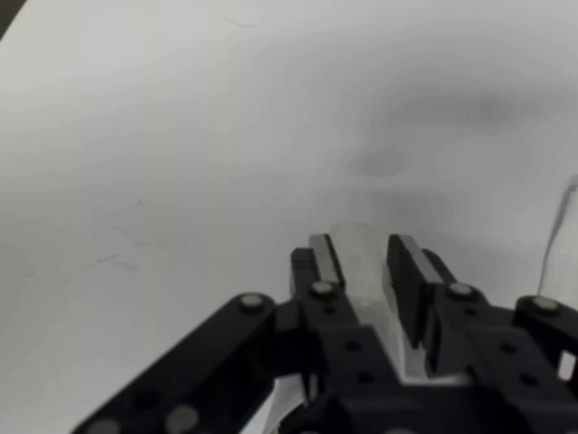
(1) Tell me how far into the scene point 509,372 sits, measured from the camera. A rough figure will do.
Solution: Close to 94 mm.
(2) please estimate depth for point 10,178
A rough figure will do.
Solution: Around 300 mm.
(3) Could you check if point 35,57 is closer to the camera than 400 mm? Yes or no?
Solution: Yes.
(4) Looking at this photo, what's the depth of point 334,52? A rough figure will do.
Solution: Around 255 mm.
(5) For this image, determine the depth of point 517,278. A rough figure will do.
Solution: Maybe 246 mm.
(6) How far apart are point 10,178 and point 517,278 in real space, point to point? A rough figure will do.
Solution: 302 mm
